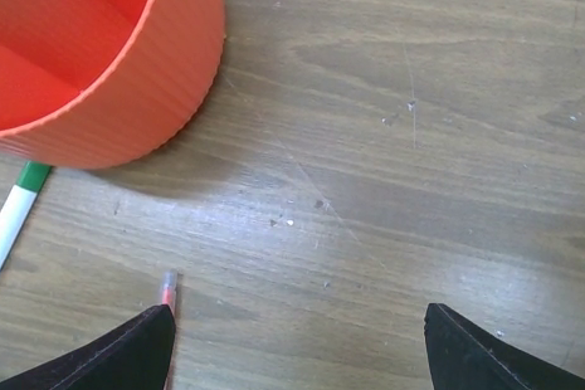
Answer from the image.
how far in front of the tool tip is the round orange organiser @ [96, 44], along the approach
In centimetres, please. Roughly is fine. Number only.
14
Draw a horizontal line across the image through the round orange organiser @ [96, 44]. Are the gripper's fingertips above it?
no
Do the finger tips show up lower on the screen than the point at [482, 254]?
yes
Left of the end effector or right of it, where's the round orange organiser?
left
